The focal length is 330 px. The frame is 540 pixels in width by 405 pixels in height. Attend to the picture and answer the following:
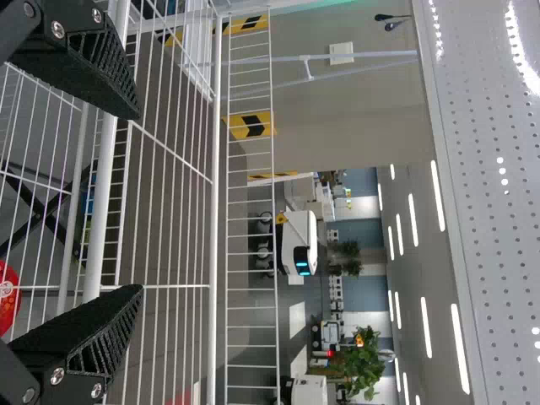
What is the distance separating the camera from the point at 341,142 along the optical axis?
189.9 centimetres

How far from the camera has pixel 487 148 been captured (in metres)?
0.467

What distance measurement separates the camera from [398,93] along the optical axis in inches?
62.08

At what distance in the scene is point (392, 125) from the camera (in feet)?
5.646

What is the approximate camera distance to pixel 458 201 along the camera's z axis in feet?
1.502

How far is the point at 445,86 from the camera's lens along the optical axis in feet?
1.642

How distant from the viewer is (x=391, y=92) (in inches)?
62.50

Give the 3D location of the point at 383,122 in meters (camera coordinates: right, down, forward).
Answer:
(0.557, -0.396, 1.688)

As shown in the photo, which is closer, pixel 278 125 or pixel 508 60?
pixel 508 60

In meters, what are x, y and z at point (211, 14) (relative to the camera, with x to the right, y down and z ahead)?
(-0.117, -0.349, 0.618)

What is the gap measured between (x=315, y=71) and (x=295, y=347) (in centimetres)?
580.3

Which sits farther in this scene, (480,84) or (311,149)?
(311,149)

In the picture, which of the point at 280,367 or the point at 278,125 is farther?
the point at 280,367

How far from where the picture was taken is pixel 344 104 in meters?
1.633

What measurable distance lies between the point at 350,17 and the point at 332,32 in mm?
129

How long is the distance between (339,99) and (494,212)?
1.305 metres

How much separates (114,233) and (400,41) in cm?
164.1
